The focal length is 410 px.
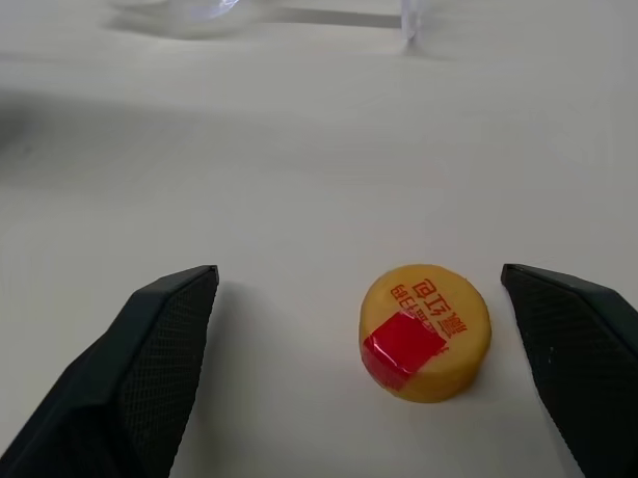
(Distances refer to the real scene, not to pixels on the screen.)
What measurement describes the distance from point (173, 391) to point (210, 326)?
3.4cm

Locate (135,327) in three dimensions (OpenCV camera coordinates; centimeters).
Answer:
(-2.9, 1.4, 6.6)

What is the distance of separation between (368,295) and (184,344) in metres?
0.04

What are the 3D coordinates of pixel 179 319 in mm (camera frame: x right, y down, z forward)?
(-26, 15, 78)

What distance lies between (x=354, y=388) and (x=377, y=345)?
16mm

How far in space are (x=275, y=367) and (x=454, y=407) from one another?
0.141ft

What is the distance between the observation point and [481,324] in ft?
0.30

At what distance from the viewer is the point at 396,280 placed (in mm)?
97

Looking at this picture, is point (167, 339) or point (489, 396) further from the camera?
point (489, 396)

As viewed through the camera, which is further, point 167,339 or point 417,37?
point 417,37

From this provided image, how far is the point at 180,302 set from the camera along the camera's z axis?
0.257 ft

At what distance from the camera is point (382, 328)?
9.0 centimetres

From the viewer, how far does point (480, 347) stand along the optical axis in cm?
8.8

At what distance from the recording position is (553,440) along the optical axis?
0.284 feet

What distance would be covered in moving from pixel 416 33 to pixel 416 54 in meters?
0.02

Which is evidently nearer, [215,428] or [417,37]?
[215,428]

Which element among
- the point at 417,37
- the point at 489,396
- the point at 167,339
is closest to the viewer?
the point at 167,339

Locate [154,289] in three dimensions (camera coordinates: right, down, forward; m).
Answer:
(-0.031, 0.010, 0.077)

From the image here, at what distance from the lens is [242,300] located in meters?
0.11

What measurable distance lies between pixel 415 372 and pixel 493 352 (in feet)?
0.09

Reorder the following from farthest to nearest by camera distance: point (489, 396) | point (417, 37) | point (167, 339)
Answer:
point (417, 37), point (489, 396), point (167, 339)

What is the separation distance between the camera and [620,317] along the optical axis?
0.07 meters

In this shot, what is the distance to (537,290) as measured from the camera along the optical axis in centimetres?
8.4
